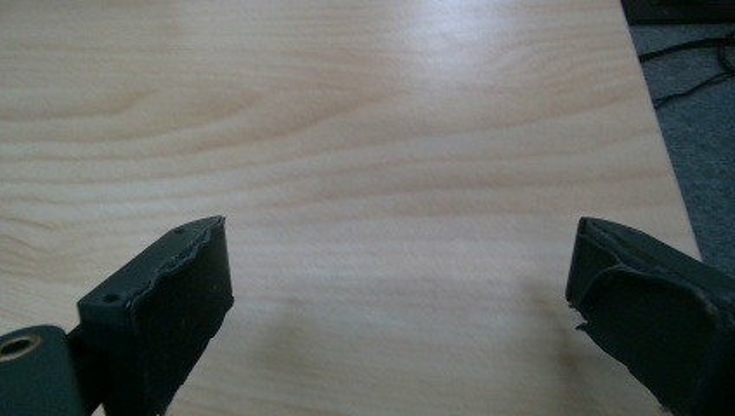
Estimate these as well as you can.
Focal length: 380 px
Question: From this vantage point, how far off is the point at (x=498, y=160)? Tell me briefly.
Answer: Around 5.1 in.

Question: Depth comparison between the point at (x=240, y=45) and the point at (x=243, y=224): which is farther? Tell me briefly.
Answer: Farther: the point at (x=240, y=45)

Question: Which is nearer in depth, the point at (x=104, y=184) or the point at (x=715, y=146)? Answer in a sentence.
Answer: The point at (x=104, y=184) is closer.

Question: How far away does the point at (x=415, y=245) sit from the point where this was shot? Tell me briefly.
Answer: Somewhere near 4.7 in.

